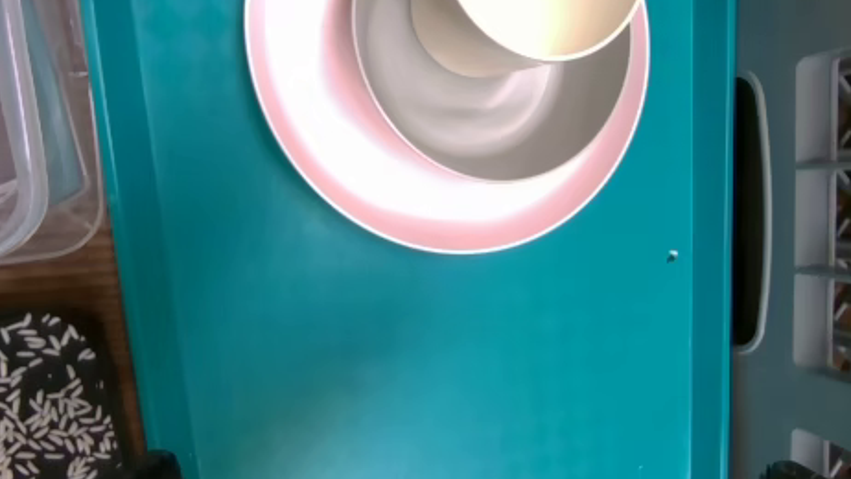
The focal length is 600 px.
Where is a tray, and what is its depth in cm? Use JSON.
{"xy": [441, 419], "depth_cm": 30.7}
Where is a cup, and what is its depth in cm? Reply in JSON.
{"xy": [522, 2], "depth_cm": 19.5}
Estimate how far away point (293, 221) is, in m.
0.271
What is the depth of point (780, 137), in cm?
29.9
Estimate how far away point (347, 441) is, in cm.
29.3
